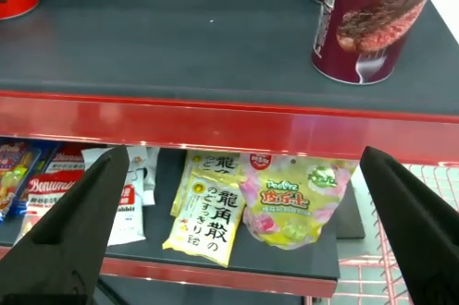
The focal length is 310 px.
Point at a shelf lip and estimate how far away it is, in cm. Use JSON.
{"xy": [202, 120], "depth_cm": 24.2}
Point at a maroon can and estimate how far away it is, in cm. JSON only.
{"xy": [365, 37], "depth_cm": 20.8}
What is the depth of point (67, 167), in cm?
69.6
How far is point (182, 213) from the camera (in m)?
0.619
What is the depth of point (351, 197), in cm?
113.5
